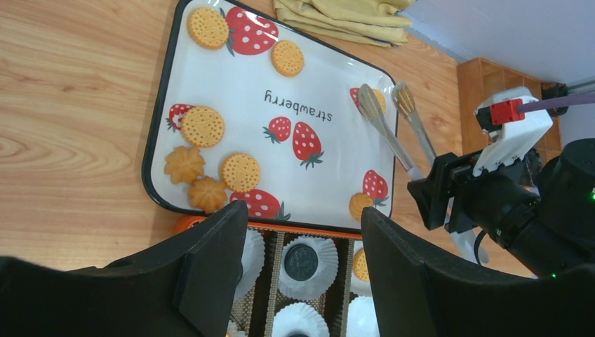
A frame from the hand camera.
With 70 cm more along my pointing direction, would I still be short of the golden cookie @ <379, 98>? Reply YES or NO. NO
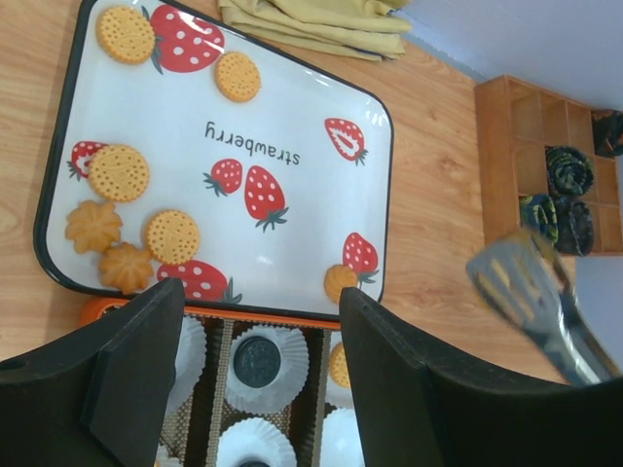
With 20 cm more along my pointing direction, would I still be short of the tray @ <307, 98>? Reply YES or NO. YES
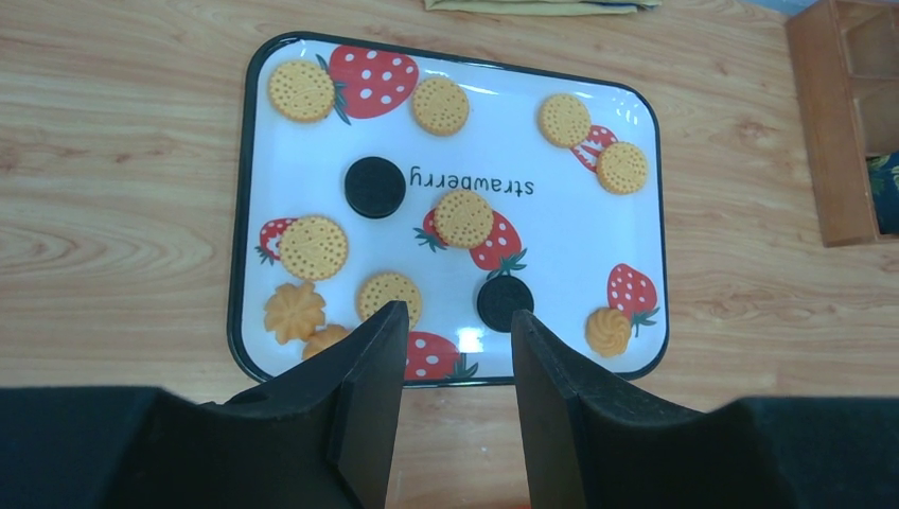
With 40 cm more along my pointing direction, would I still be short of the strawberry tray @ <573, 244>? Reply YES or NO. NO
